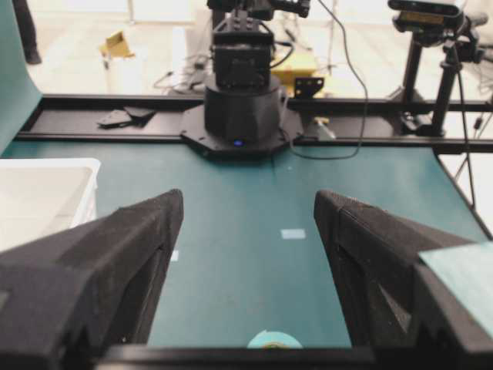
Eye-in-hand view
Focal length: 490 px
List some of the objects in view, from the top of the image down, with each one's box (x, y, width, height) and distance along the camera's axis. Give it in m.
yellow plastic object: [99, 31, 36, 27], 2.940 m
white plastic bin: [102, 48, 46, 47], 2.911 m
white plastic bin: [0, 159, 101, 94], 0.531 m

